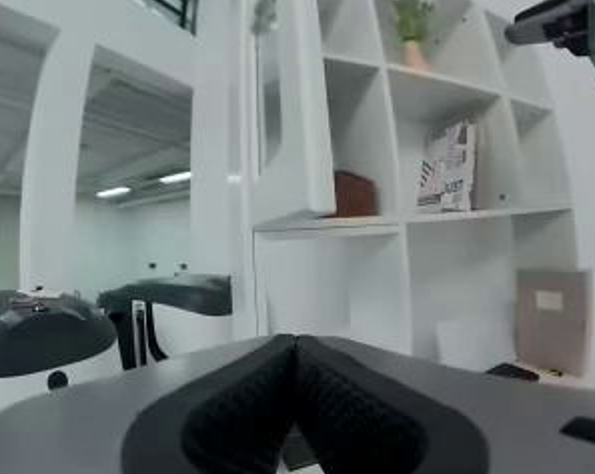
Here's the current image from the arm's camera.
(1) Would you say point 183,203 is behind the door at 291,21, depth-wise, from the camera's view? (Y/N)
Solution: Y
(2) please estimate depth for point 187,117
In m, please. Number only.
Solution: 2.79
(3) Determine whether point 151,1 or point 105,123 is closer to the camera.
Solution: point 151,1
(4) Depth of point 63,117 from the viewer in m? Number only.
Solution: 1.20
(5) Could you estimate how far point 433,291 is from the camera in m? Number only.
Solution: 1.05
